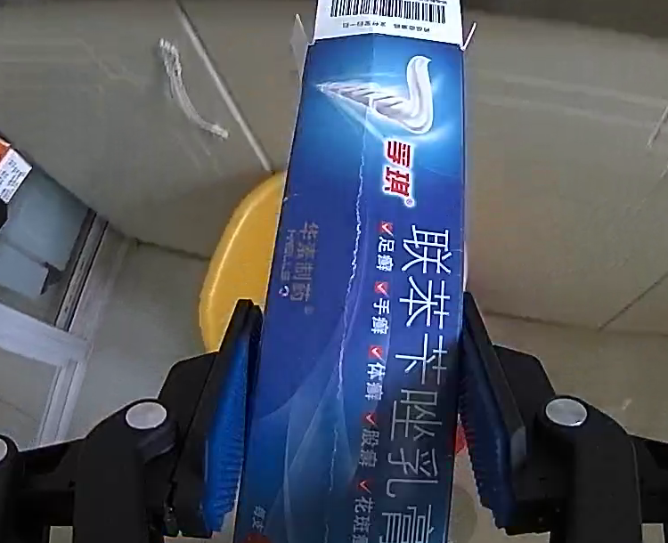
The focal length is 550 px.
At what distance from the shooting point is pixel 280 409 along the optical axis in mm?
99

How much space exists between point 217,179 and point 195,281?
0.47 metres

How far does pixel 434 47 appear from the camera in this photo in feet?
0.41

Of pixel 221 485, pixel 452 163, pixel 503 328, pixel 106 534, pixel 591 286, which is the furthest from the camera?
pixel 503 328

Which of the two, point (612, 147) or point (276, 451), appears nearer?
point (276, 451)

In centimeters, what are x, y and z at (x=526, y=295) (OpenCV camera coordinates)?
(26.0, 3.9, 71.5)

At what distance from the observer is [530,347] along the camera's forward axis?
867 mm

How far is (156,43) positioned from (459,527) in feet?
2.66

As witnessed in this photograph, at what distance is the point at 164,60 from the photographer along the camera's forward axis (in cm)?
37.3

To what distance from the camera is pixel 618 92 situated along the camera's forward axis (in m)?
0.28

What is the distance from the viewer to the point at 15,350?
848mm

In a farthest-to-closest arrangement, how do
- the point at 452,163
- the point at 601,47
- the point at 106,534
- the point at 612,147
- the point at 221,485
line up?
the point at 612,147
the point at 601,47
the point at 452,163
the point at 221,485
the point at 106,534

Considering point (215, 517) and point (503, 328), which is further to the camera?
point (503, 328)

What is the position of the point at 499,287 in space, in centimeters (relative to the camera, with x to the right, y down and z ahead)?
(21.9, 2.5, 71.0)

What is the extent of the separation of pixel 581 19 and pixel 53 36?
0.39 m

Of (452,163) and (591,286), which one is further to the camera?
(591,286)

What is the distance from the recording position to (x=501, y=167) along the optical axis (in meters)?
0.41

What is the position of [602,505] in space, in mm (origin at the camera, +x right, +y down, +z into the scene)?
(32, 30, 58)

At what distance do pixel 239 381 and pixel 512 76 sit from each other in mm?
269

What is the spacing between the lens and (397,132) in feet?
0.38

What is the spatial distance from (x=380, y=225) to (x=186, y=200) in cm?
62.4

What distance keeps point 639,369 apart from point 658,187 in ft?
1.87

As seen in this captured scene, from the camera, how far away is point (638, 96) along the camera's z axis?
27.6 cm
